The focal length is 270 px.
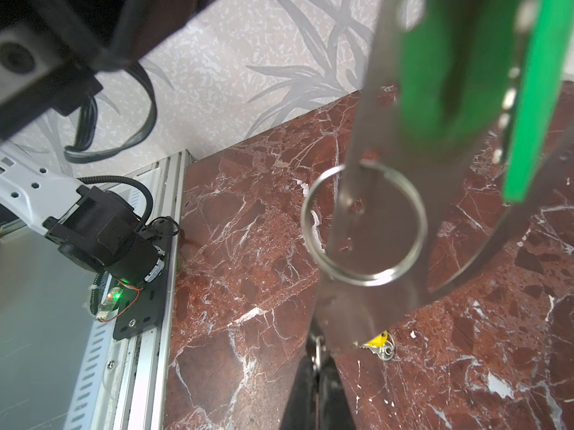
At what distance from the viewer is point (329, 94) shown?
25.78 inches

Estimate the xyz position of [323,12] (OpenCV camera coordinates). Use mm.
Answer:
(77, -389, 545)

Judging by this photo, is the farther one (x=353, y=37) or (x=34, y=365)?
(x=353, y=37)

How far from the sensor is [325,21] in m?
0.556

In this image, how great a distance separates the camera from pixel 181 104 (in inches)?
24.51

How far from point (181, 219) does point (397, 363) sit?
425mm

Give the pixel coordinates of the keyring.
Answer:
(387, 350)

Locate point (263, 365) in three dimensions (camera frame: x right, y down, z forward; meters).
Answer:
(-0.025, 0.160, 0.310)

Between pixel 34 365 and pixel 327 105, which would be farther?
pixel 327 105

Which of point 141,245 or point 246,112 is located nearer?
point 141,245

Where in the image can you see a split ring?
[420,240]

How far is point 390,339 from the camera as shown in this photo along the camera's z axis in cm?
27.6

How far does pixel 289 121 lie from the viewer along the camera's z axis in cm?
60.8

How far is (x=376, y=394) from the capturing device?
0.829ft

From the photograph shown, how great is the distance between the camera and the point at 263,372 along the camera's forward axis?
30.6 cm

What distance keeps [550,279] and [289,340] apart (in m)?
0.287

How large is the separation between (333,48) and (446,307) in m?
0.548

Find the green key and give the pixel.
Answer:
(437, 78)

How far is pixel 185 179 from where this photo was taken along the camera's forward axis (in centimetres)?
60.7

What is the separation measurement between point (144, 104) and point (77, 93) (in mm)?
619
